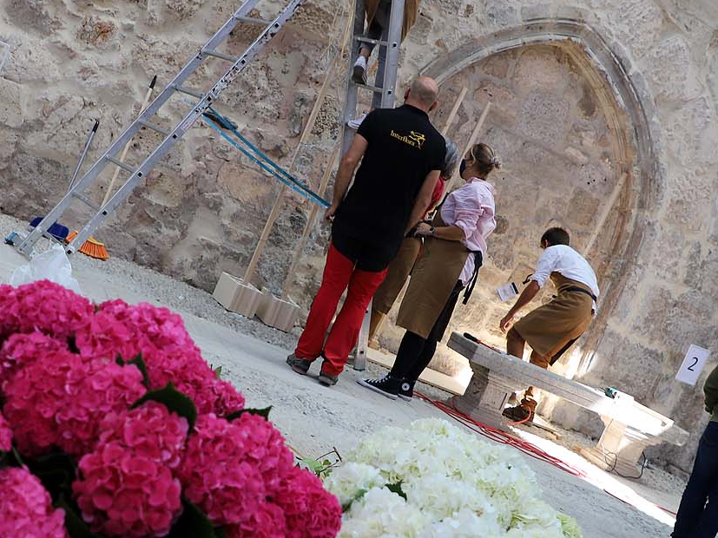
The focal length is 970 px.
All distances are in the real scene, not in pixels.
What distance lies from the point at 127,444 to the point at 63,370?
0.13 meters

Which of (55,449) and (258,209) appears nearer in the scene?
(55,449)

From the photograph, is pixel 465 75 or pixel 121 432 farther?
pixel 465 75

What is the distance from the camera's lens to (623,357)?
8192mm

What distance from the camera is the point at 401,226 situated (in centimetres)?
552

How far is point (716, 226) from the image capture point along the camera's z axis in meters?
8.20

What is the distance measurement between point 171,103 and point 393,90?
1505 mm

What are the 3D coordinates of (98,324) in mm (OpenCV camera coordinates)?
(-373, 79, 1365)

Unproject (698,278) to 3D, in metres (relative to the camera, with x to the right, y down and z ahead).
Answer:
(2.77, 0.09, 8.24)

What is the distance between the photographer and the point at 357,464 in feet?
6.52

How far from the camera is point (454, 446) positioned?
2183 millimetres

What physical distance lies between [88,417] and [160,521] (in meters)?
0.16

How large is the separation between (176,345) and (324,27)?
5521mm

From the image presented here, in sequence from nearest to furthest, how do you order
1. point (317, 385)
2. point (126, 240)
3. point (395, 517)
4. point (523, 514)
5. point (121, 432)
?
1. point (121, 432)
2. point (395, 517)
3. point (523, 514)
4. point (317, 385)
5. point (126, 240)

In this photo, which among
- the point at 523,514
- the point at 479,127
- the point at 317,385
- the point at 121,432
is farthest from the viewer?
the point at 479,127

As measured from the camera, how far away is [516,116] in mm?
7770

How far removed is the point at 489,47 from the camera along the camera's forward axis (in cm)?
730

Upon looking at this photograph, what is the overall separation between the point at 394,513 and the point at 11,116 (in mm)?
5305

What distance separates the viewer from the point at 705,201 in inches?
321

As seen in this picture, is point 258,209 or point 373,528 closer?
point 373,528

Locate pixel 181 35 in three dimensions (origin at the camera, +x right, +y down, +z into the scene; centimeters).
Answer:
(-118, -155, 648)

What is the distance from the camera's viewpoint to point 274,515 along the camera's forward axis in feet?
4.25

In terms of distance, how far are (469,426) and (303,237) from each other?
5.66 feet
